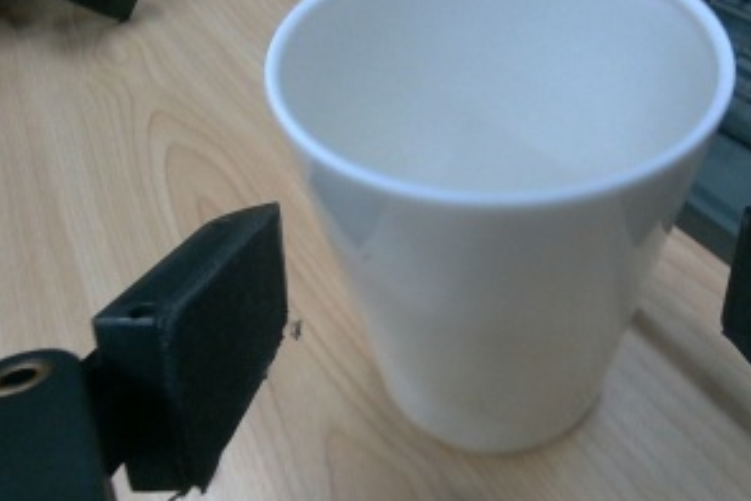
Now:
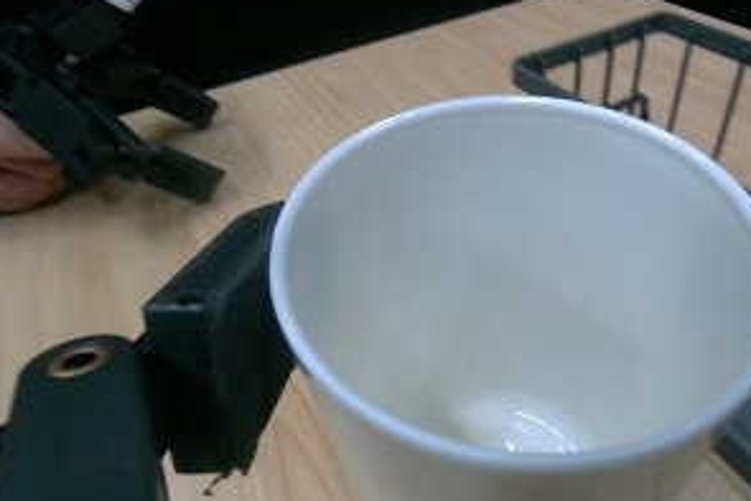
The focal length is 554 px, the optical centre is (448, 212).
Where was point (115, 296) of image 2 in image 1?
[28, 106]
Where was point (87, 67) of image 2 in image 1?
out of view
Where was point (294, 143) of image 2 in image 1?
out of view
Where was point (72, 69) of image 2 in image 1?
out of view
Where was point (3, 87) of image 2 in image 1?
out of view
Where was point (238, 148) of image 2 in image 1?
out of view
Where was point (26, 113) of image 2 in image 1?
out of view
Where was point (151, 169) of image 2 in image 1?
out of view
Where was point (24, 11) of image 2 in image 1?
out of view
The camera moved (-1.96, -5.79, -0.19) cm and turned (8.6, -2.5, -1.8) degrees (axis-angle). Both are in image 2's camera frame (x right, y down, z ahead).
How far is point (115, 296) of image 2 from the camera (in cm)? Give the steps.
In image 1: (28, 106)
Lens distortion: small
Corrected for the turn = (28, 106) rotated by (-8.6, 2.5, 1.8) degrees = (74, 180)
Shift in y = 180 - 296 = -116 px
Pixels from centre = 180 - 212 = -32 px
Depth = (focal length × move down - pixels from centre × move ahead) / shift = (554 × (-5.79) - (-32) × (-0.19)) / (-116) = (-3207.66 - 6.08) / (-116) = -3213.74 / (-116) = 27.7 cm
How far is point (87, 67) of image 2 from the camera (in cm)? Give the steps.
In image 1: out of view, so can't triangulate
Depth by eye ≈ 31.1 cm
